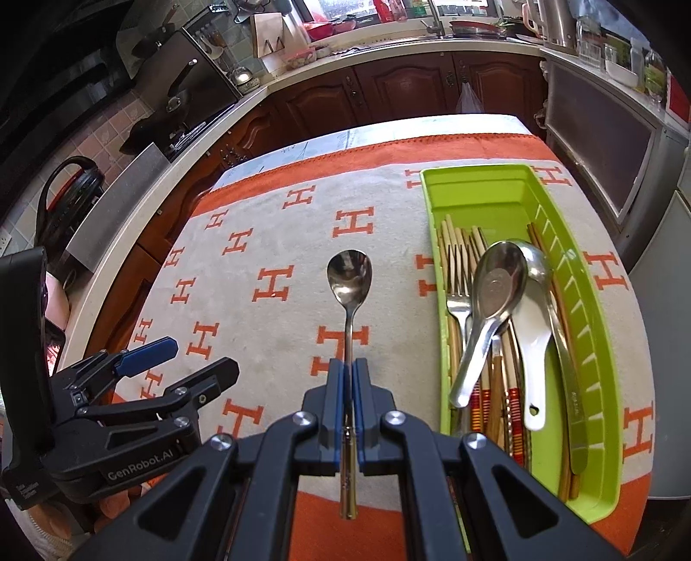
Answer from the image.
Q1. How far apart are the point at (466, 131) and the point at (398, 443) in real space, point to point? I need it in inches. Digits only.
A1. 17.6

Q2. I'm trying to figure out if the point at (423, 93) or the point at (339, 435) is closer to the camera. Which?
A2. point at (339, 435)

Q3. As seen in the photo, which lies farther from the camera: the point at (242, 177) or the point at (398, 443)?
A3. point at (242, 177)

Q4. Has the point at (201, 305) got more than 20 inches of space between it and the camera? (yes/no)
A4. no

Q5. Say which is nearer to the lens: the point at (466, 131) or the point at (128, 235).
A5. point at (466, 131)

